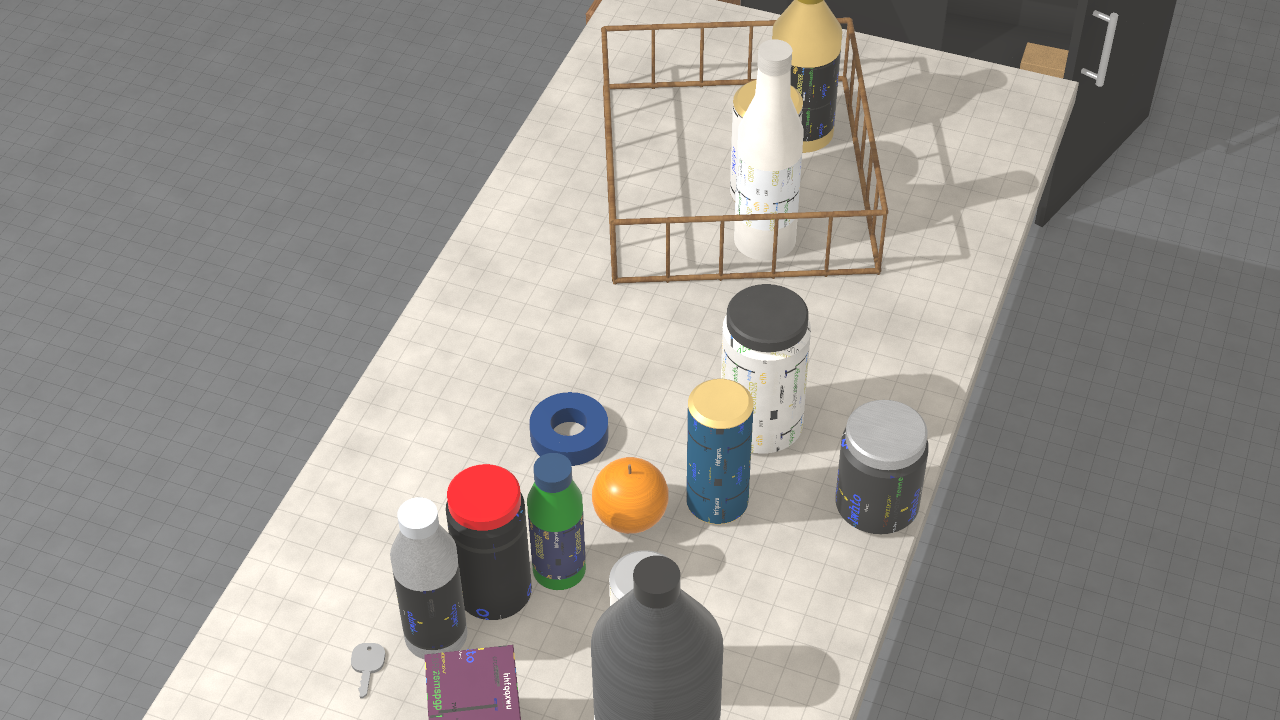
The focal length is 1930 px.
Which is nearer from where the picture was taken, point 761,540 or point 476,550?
point 476,550

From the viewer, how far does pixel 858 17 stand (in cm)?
317.6

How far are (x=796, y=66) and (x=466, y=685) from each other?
2.415ft

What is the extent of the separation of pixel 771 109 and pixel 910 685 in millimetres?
973

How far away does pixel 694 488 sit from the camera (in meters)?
1.612

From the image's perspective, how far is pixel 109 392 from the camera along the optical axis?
277.4 cm

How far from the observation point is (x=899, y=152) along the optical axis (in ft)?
6.404

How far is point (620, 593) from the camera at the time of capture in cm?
142.9

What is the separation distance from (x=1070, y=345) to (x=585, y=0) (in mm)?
1098

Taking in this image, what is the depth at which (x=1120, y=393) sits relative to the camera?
2757 millimetres

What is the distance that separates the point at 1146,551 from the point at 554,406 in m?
1.165

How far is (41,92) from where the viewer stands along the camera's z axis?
322.4 centimetres

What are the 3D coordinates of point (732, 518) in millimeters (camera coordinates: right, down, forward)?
(78, 134, 1631)

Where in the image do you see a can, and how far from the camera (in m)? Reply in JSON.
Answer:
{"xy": [719, 450], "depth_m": 1.560}

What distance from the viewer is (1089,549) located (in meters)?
2.572

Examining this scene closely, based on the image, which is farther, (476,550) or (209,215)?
(209,215)

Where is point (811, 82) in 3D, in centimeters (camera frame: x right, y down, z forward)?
(16.7, -27.1, 188.5)

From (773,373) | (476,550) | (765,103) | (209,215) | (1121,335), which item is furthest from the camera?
(209,215)
